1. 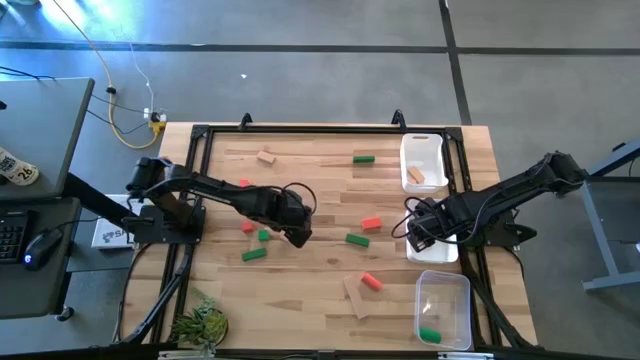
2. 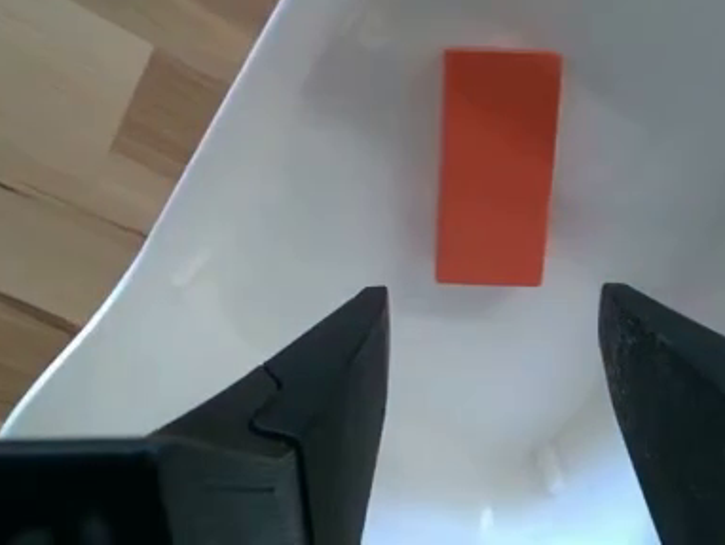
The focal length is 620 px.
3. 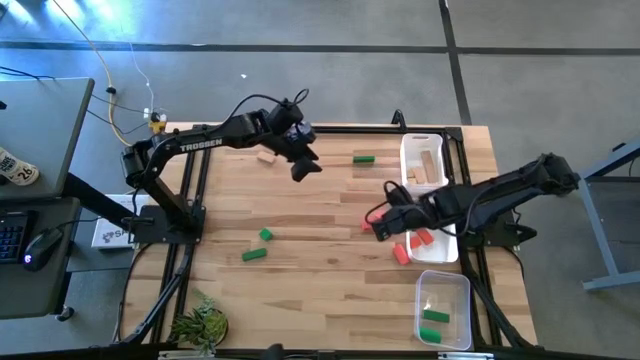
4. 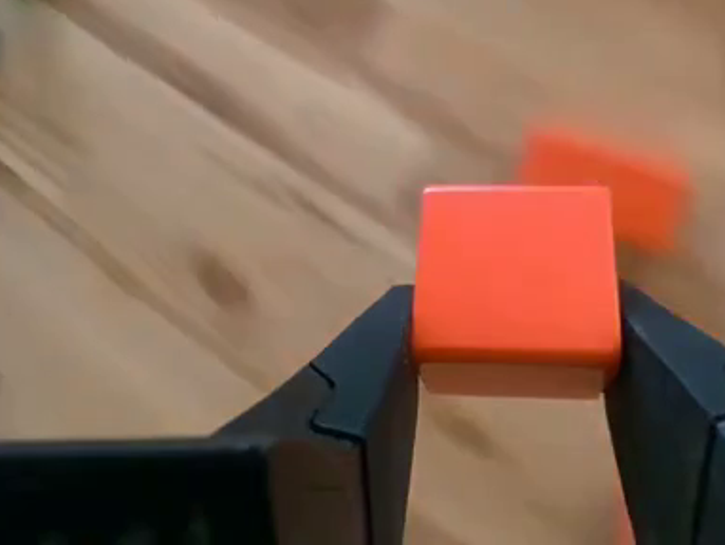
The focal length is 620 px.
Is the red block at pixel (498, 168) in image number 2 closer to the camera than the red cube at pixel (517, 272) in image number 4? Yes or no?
no
